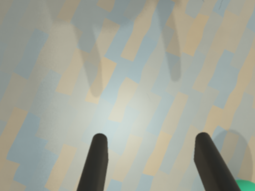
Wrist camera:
How far is pixel (176, 22) from where the picture was taken? Use centimetres. Leave out the unit.
21.6
How far is pixel (197, 185) from where the picture was taken? Use centimetres. Leave out the unit.
21.4
How far is pixel (146, 24) from where the picture was taken? Use centimetres. Leave out the unit.
21.3
How far is pixel (90, 74) from where the picture was taken? Use centimetres. Leave out the unit.
20.6
